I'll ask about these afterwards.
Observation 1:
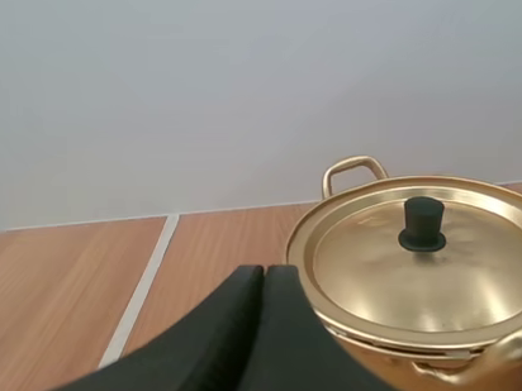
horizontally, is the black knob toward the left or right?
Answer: right
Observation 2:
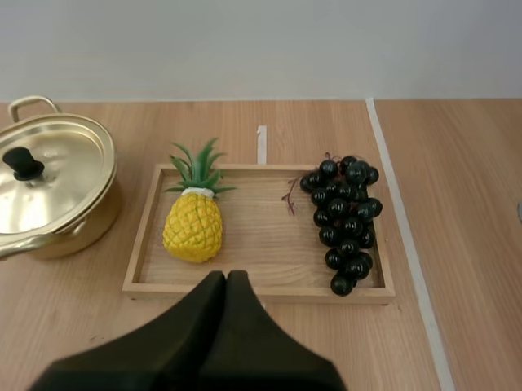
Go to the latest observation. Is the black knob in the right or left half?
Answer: left
